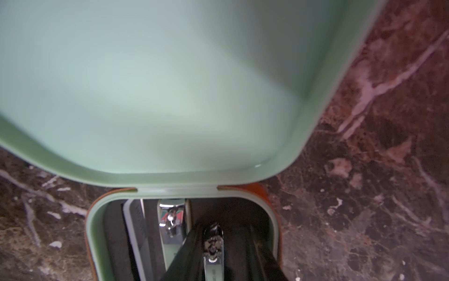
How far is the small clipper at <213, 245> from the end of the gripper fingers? Close to 1.0 centimetres.
